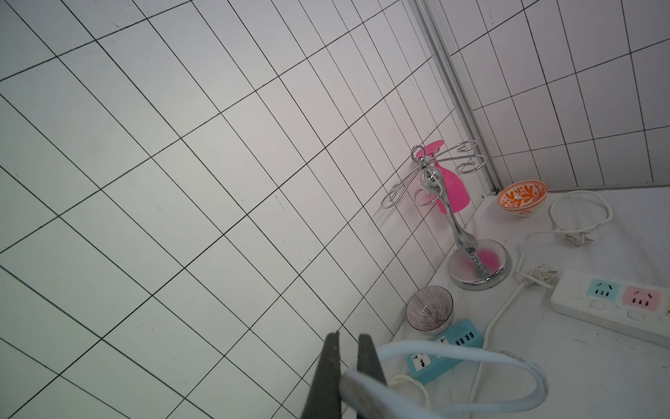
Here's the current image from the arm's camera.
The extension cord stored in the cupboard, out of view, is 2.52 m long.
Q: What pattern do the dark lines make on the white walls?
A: A grid of tiles
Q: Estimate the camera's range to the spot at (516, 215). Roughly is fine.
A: About 64 centimetres.
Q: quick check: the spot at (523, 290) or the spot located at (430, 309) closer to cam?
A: The spot at (523, 290).
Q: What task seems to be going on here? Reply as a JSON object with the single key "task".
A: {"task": "handling items on a tabletop with a gripper"}
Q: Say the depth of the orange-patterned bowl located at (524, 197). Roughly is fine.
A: About 64 centimetres.
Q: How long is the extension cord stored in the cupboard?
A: 2.52 m
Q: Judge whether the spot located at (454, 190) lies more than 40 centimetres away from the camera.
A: Yes.
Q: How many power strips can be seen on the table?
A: Two
